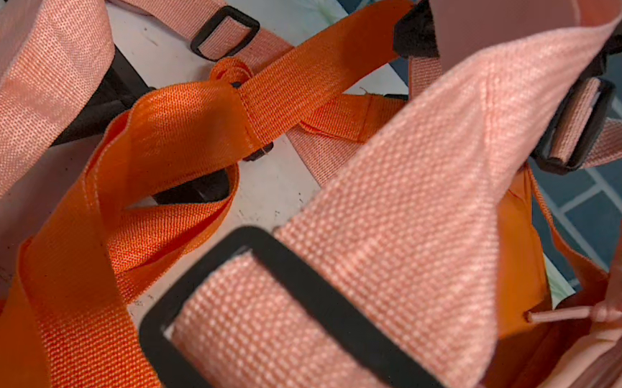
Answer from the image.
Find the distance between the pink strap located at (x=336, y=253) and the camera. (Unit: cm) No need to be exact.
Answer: 7 cm.
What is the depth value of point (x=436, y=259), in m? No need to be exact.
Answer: 0.07 m.
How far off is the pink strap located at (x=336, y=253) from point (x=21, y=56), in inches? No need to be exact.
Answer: 6 in.
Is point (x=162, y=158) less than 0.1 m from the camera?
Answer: No.
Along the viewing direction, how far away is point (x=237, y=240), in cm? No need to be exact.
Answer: 7 cm.
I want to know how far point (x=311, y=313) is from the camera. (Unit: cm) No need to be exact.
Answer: 6 cm.
